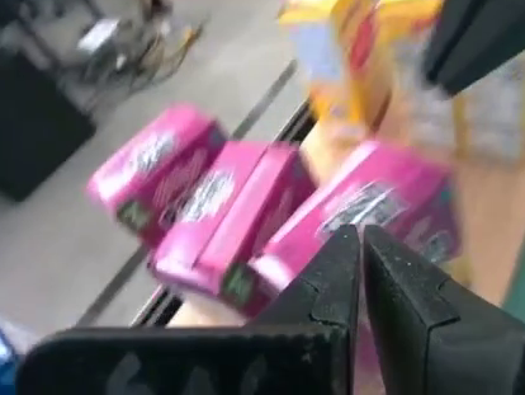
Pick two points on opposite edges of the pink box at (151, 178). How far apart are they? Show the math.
Physical size: about 6.8 cm
Edges: (117, 219), (205, 116)
Apparent size = sqrt((205 - 117)^2 + (219 - 116)^2) = 135 px
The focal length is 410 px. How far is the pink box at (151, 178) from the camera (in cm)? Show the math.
Depth = focal length * physical size / apparent size = 410 * 6.8 / 135 = 20.7 cm
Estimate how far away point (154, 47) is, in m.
2.936
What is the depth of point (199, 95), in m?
2.286
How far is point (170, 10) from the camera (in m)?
3.320
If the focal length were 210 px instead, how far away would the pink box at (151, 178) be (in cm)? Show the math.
Depth = focal length * physical size / apparent size = 210 * 6.8 / 135 = 10.6 cm
